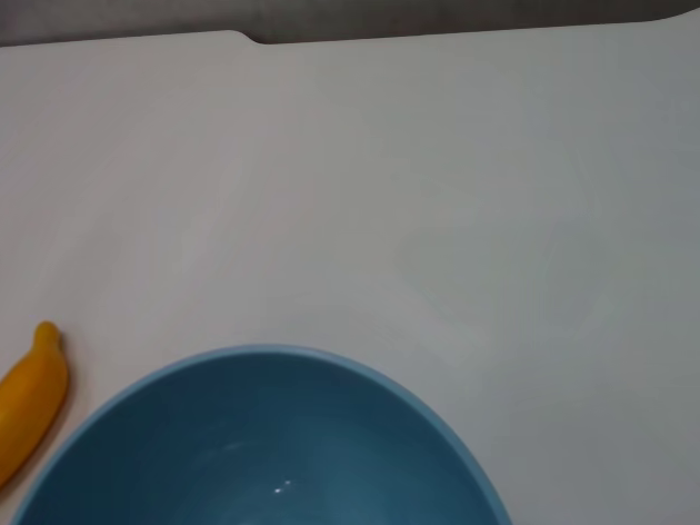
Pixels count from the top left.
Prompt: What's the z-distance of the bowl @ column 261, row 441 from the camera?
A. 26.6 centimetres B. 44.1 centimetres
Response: A. 26.6 centimetres

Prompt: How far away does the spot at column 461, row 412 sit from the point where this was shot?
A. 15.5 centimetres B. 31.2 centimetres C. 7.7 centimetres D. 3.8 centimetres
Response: B. 31.2 centimetres

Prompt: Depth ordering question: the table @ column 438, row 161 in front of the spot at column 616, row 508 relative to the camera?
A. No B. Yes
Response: A. No

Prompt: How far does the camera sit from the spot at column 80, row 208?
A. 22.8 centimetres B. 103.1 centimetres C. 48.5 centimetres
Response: C. 48.5 centimetres

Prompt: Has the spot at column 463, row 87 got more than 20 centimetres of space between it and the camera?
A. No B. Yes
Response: B. Yes

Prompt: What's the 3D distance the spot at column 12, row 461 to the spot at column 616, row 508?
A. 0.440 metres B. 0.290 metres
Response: B. 0.290 metres

